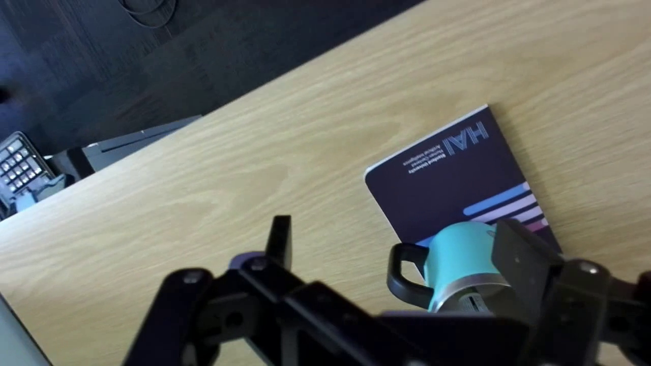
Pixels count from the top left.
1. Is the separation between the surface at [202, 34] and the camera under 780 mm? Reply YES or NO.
NO
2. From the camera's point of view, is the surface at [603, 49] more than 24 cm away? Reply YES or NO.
YES
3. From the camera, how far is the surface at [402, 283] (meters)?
0.346 m
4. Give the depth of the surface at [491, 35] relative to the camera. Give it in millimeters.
334 mm
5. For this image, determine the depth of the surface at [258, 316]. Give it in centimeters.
11.6 cm
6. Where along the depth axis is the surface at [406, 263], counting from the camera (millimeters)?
420 mm
